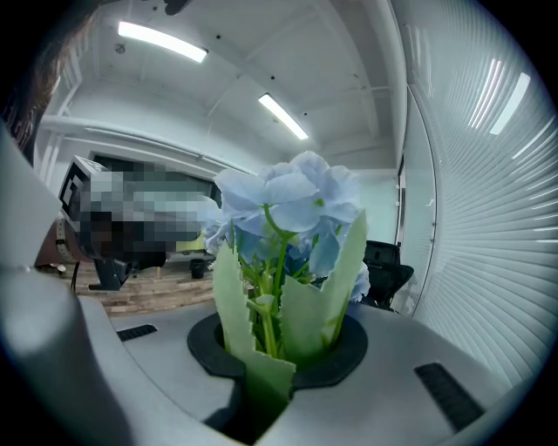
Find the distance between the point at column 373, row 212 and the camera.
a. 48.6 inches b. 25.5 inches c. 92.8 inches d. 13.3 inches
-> c. 92.8 inches
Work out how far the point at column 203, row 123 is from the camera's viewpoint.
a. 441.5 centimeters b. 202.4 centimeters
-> b. 202.4 centimeters
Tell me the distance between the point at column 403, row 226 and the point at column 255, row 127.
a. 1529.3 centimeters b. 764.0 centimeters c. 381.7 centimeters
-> c. 381.7 centimeters
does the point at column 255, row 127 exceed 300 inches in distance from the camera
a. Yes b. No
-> b. No
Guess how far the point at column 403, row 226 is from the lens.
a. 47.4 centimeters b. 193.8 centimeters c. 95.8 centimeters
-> b. 193.8 centimeters
